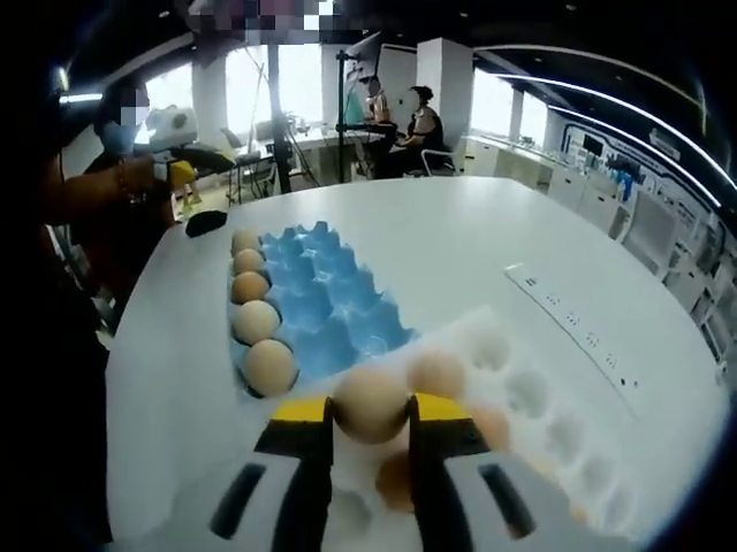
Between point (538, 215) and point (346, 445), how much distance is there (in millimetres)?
659

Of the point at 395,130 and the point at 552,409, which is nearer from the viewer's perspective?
the point at 552,409

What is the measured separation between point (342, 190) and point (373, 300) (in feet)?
1.356

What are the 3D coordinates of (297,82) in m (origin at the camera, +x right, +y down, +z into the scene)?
(-1.231, -3.310, 2.813)

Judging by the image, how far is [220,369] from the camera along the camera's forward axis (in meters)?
0.182

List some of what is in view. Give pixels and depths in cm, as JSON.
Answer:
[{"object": "egg", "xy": [371, 403], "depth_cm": 9.8}, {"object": "blue tray", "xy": [328, 311], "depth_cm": 21.1}, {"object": "big white table", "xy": [461, 247], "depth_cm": 35.6}, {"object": "white tray", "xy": [541, 403], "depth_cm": 13.3}]

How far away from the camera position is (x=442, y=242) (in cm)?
36.7

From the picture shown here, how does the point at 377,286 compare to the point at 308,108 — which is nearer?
the point at 377,286

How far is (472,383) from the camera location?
0.149 m

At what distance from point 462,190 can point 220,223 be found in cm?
59.9

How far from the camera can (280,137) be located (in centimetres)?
60.9

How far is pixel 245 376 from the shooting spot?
14.9cm

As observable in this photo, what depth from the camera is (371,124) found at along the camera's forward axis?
1.505 meters

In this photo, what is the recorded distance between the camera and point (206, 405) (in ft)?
0.501

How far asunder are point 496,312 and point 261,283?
25.2 cm

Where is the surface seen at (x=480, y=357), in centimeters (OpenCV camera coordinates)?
(8.6, 5.9, 17.2)

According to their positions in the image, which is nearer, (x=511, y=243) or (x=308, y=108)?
(x=511, y=243)

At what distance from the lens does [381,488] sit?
0.100 m
